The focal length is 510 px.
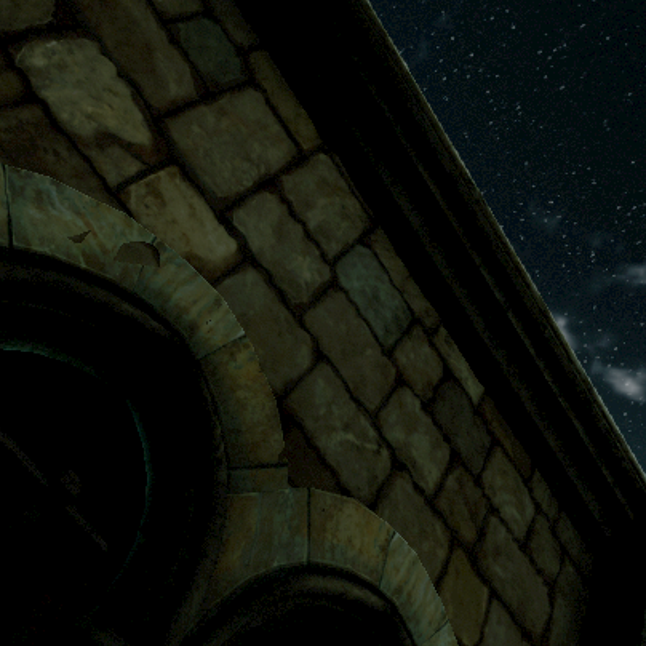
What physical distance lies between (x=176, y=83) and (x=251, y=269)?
2.10ft

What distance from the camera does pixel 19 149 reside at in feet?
4.05

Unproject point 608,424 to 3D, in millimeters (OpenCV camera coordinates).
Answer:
(1369, 505, 2612)

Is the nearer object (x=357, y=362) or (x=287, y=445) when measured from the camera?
(x=287, y=445)

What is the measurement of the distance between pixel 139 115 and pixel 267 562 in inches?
52.6

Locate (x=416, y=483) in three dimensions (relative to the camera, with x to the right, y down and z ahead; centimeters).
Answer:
(34, 60, 189)

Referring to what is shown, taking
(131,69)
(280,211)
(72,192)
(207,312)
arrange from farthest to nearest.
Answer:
1. (280,211)
2. (131,69)
3. (207,312)
4. (72,192)

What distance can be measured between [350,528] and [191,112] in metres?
1.42

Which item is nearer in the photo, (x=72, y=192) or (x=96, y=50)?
(x=72, y=192)

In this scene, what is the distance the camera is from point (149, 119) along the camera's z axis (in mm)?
1578

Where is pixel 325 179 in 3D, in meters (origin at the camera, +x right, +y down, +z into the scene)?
(0.00, -0.55, 2.09)

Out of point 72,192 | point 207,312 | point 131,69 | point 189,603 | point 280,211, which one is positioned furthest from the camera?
point 280,211

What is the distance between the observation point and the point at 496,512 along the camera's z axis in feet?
7.12

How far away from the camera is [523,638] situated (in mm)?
2029

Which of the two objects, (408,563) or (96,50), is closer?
(96,50)

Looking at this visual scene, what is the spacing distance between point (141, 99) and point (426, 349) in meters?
1.40

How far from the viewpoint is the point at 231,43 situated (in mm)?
1959

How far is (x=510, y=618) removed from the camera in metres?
2.00

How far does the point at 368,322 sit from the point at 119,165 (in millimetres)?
1022

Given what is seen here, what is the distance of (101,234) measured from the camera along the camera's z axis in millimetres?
1310

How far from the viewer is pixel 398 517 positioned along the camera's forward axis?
1742 millimetres

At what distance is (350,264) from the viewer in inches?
80.0

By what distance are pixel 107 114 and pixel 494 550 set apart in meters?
2.08
